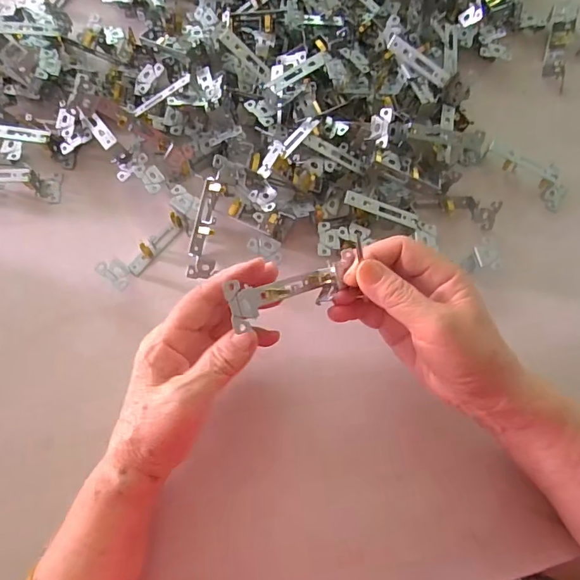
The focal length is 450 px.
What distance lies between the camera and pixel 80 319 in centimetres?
40.2

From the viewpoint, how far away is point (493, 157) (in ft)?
1.480

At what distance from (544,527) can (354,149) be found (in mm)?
346

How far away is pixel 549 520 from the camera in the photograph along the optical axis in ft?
1.127

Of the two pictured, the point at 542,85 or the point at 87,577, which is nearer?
the point at 87,577

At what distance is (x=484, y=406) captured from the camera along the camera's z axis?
0.303m

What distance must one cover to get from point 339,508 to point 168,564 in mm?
130

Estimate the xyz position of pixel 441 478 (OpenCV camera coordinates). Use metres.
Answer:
(0.118, 0.147, 0.351)

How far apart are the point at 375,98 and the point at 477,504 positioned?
37.7 cm

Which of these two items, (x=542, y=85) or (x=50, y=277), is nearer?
(x=50, y=277)

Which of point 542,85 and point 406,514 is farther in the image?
point 542,85

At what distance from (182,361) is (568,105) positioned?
0.477 meters

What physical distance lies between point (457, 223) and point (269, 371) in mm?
226

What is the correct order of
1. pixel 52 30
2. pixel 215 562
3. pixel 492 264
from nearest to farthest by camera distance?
pixel 215 562
pixel 492 264
pixel 52 30

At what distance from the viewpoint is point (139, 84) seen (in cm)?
44.7

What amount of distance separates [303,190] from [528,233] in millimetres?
230

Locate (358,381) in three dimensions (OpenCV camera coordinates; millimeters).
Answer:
(57, 76, 376)

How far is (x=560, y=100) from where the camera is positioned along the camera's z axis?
0.482 m

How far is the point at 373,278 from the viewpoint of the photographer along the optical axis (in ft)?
0.993

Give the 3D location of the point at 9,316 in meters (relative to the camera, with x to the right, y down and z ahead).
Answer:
(-0.249, 0.023, 0.399)

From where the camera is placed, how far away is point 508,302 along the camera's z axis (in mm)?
443

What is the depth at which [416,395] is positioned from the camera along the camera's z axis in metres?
0.365

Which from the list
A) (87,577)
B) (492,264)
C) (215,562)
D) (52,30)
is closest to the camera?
(87,577)
